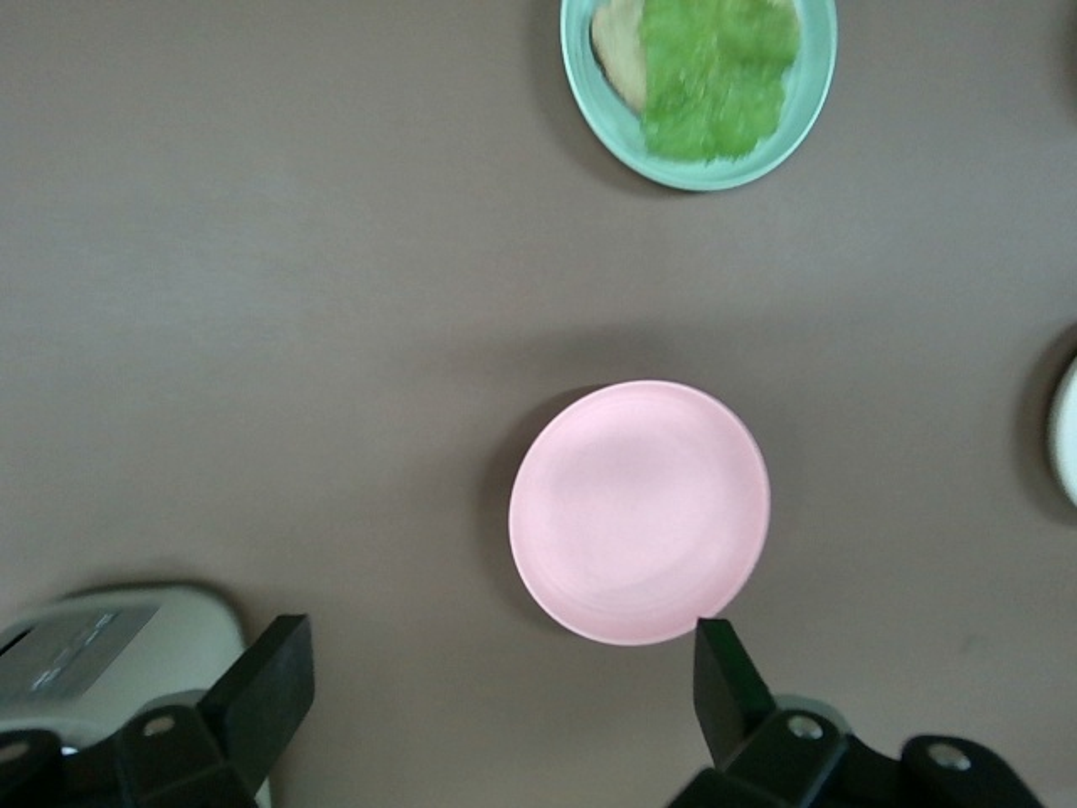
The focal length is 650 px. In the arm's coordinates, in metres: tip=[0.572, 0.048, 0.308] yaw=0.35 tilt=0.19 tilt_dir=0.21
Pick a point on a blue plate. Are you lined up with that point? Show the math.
Blue plate: at (608, 113)
Spot straight below the gripper: (450, 449)
Offset right in the picture ≈ 0.114 m
Offset up in the picture ≈ 0.233 m
Picture right, in the arm's axes = (cos(yaw), sin(yaw)) = (cos(0.35), sin(0.35)) = (0.939, 0.343)
Picture up, in the arm's axes = (-sin(yaw), cos(yaw)) = (-0.343, 0.939)
Move = offset right × picture right + offset up × picture up = 0.114 × (0.939, 0.343) + 0.233 × (-0.343, 0.939) = (0.027, 0.258) m
New position = tip + move = (0.572, 0.048) + (0.027, 0.258) = (0.599, 0.306) m
Length of the move = √(0.027² + 0.258²) = 0.259 m
Lined up (within 0.02 m)? 0.259 ≥ 0.02, so no
